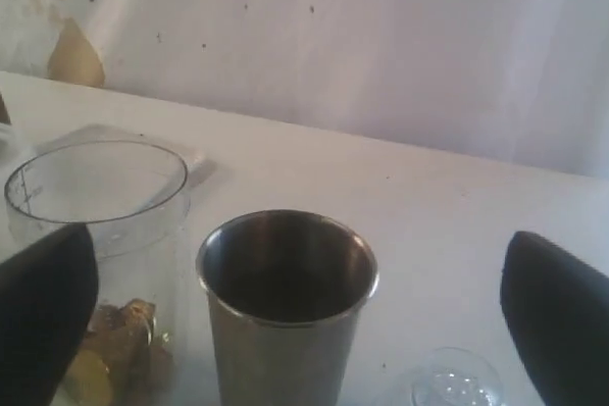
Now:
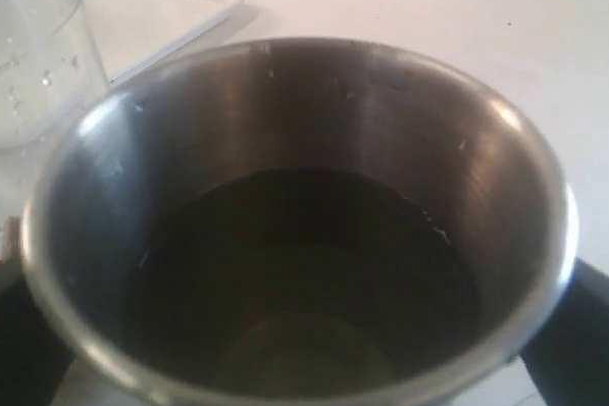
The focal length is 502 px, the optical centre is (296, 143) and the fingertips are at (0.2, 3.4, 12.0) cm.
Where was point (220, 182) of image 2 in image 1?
[255, 268]
